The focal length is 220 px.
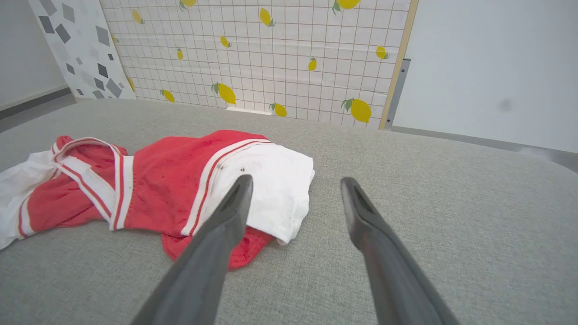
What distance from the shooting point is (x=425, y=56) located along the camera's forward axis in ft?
2.87

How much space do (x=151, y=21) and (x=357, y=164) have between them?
1.10 meters

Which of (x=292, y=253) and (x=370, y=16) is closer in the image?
(x=292, y=253)

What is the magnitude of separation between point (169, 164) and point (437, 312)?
234mm

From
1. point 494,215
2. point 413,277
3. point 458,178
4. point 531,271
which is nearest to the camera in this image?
point 413,277

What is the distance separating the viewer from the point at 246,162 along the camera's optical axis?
22.1 cm

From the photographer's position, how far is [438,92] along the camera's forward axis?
933mm

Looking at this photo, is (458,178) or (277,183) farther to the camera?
(458,178)

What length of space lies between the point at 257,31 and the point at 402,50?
1.704 ft

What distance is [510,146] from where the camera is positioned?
95.0 centimetres

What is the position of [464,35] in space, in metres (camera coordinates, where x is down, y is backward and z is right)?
(-0.469, -0.798, 0.653)

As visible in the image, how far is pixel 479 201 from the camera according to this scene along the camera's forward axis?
9.99 inches

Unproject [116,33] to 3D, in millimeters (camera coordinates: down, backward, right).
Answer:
(-604, -1008, -810)

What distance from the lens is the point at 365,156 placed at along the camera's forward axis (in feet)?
1.05

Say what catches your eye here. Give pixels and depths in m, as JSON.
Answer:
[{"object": "garment", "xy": [180, 180], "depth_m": 0.213}]

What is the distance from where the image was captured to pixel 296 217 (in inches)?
7.94

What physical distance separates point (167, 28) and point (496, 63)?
1321mm

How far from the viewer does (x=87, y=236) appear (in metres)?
0.21
